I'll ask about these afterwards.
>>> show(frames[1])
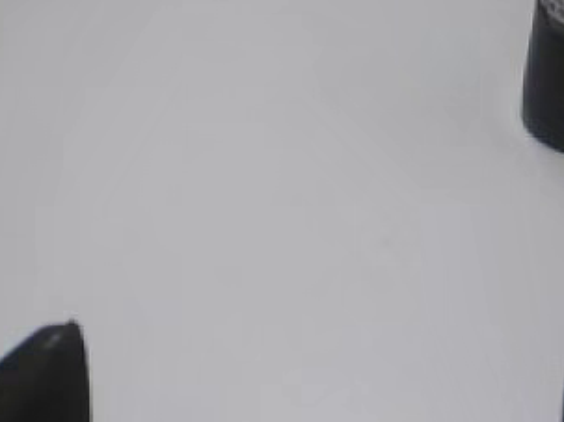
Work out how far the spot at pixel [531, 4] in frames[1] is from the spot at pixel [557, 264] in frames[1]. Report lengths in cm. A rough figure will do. 19 cm
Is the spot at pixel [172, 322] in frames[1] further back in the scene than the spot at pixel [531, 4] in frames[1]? no
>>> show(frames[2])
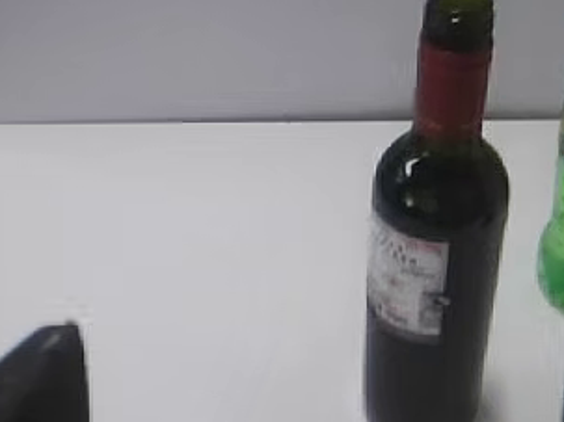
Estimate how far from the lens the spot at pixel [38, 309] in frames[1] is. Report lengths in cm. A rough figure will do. 41 cm
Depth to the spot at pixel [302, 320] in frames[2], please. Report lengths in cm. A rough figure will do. 53 cm
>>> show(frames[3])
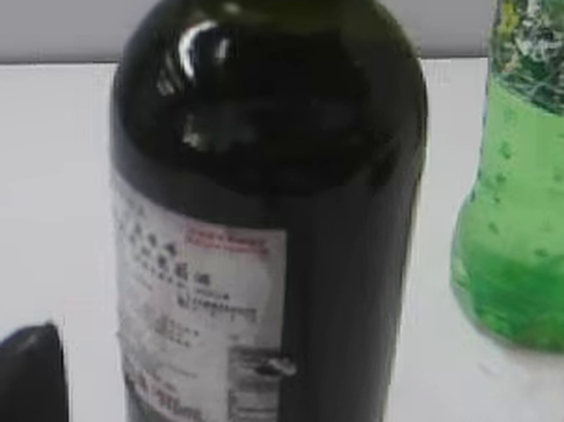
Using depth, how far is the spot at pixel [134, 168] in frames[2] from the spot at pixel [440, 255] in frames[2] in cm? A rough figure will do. 32 cm
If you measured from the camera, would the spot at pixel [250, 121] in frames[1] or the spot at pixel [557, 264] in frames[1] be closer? the spot at pixel [557, 264] in frames[1]
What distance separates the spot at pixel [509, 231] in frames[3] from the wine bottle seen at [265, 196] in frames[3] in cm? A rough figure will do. 16 cm
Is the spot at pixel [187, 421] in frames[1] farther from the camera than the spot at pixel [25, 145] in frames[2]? no
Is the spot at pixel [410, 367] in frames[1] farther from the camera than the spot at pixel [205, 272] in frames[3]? yes
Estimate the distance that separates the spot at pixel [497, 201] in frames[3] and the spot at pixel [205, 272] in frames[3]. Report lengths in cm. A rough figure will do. 15 cm
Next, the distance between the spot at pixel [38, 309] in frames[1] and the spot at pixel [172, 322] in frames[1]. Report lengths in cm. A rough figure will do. 6 cm
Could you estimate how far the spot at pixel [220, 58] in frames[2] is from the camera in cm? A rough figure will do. 70 cm
